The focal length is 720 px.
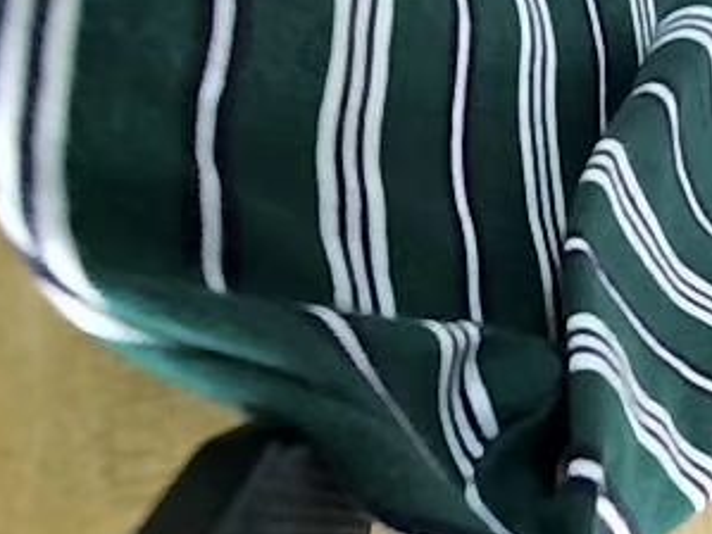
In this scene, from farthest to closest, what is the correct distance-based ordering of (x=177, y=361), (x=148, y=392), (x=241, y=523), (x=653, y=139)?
(x=653, y=139)
(x=148, y=392)
(x=177, y=361)
(x=241, y=523)

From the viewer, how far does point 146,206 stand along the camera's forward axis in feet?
0.379

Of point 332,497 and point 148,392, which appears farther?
point 148,392

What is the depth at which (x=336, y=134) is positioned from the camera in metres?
0.131

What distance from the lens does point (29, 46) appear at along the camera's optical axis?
0.113m

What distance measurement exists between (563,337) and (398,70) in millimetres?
59

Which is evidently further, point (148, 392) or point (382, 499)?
point (148, 392)

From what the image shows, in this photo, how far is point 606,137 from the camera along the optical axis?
0.155m

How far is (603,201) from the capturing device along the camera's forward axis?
0.149 meters

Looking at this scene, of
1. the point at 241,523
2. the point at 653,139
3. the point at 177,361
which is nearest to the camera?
the point at 241,523

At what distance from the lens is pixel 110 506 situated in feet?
0.368

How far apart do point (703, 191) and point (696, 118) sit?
18 millimetres

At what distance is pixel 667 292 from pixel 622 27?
0.067 metres

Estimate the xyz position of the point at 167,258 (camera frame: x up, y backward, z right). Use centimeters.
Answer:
(0.1, -11.4, -2.7)

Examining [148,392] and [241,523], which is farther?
[148,392]

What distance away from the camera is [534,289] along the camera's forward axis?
0.140 metres

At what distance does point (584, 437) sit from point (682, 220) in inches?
2.66

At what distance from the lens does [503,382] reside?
12.4cm

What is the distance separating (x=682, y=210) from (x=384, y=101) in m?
0.078

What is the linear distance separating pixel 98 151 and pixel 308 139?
0.033 metres

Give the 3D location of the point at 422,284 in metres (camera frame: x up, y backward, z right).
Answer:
(-0.003, -0.129, 0.012)

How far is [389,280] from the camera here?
0.415 feet

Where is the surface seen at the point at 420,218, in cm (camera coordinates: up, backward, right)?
(0.9, -13.3, 1.2)
